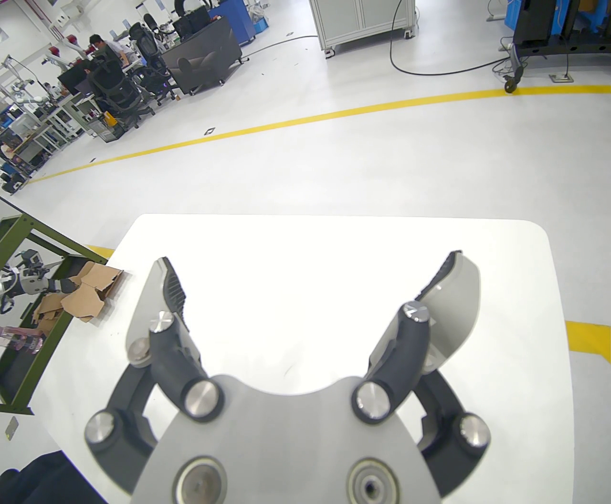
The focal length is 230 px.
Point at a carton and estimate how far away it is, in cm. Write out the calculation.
Pixel: (88, 293)
Endpoints: (74, 316), (101, 264)
Apparent size = √((101 − 74)² + (316 − 264)²) = 59 px
Physical size ≈ 14.6 cm
Distance from the camera = focal length × physical size / apparent size = 230 × 14.6 / 59 = 56.9 cm
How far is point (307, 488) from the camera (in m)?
0.046
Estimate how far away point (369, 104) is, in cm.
172.4
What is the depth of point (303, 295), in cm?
40.2
